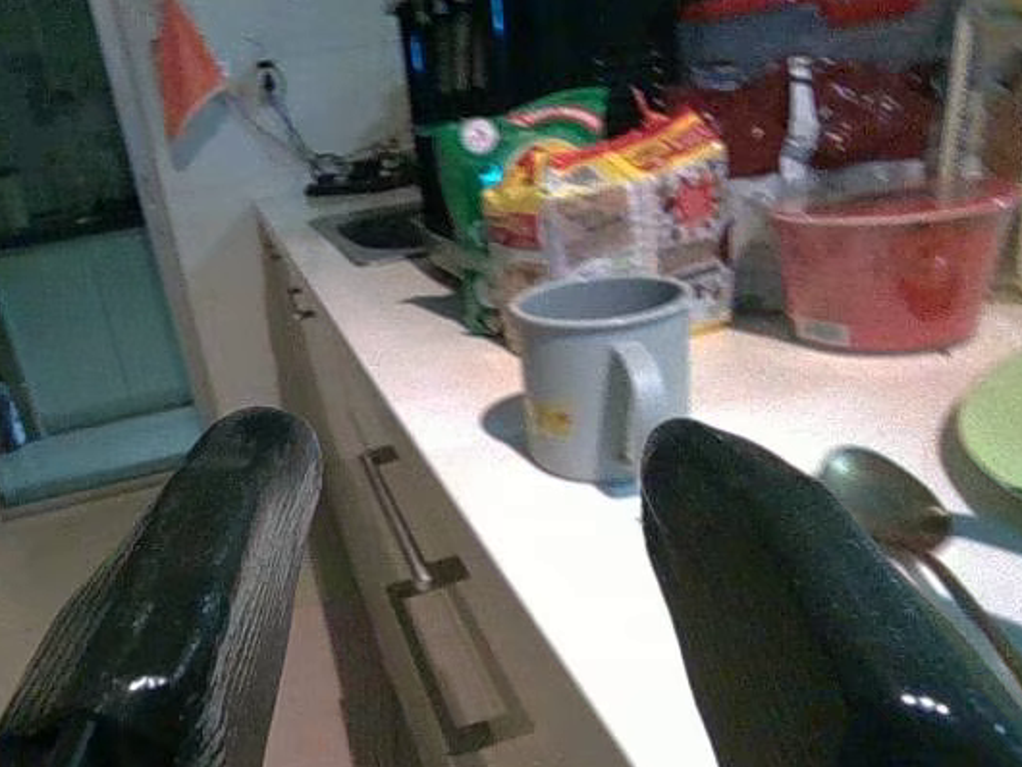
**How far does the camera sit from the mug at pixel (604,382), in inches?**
Approx. 13.4 in.

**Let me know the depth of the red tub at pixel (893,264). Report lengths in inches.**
Approx. 16.8 in.

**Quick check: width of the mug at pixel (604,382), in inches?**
Approx. 3.0 in.

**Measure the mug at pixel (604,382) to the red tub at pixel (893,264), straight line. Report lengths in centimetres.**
Approx. 21.1 cm.

